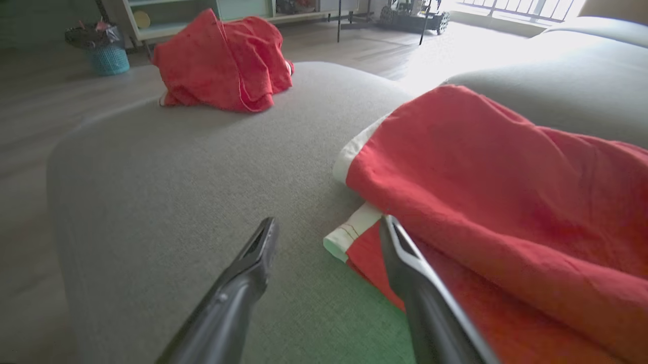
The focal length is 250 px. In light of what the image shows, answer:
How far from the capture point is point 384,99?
33.3cm

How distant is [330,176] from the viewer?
21.0 centimetres

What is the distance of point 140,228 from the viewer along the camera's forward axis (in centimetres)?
19.1

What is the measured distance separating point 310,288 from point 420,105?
181 mm

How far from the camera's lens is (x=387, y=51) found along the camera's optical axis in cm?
193.2

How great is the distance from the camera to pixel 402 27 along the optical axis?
8.090 feet

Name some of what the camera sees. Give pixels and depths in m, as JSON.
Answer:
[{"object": "garment", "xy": [505, 201], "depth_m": 0.166}, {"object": "blue bin", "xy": [109, 58], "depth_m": 1.398}]

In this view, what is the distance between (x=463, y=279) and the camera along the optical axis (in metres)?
0.127

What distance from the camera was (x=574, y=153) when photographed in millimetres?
160

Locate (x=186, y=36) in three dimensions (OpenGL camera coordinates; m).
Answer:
(-0.179, 0.216, -0.316)

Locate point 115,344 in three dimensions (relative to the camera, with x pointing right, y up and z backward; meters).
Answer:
(-0.127, -0.087, -0.146)

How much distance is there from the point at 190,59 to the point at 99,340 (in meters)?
0.310

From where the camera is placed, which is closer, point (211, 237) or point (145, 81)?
point (211, 237)

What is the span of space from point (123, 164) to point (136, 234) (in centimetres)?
10.2

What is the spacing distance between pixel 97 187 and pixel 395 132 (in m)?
0.279

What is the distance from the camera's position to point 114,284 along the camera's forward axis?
16.8 cm

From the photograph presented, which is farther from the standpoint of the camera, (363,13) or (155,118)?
(363,13)

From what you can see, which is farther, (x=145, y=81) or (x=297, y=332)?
(x=145, y=81)
